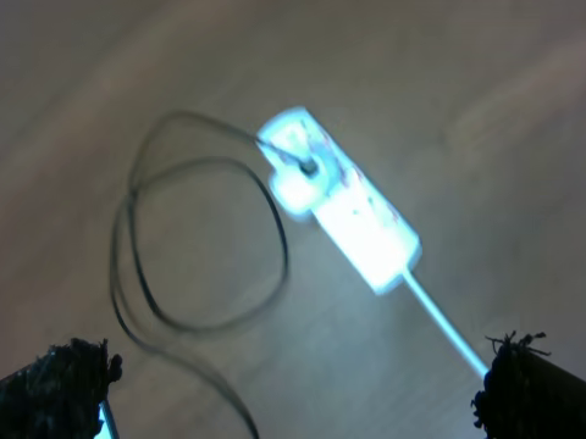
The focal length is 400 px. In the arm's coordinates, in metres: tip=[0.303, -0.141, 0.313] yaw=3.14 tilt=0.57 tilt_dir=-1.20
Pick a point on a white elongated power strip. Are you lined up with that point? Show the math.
White elongated power strip: pixel (333, 194)
Spot straight below the gripper: (373, 284)
Offset right in the image ≈ -0.039 m
Offset up in the image ≈ 0.090 m
Image right, in the arm's axes = (cos(yaw), sin(yaw)) = (cos(3.14), sin(3.14)) = (-1.000, 0.002)
Image up, in the arm's axes = (-sin(yaw), cos(yaw)) = (-0.002, -1.000)
Move = offset right × image right + offset up × image up = -0.039 × (-1.000, 0.002) + 0.090 × (-0.002, -1.000) = (0.039, -0.090) m
Target = tip + move = (0.303, -0.141) + (0.039, -0.090) = (0.342, -0.231) m
Length of the move = √(0.039² + (-0.090)²) = 0.098 m
Lined up (within 0.02 m)? 0.098 ≥ 0.02, so no
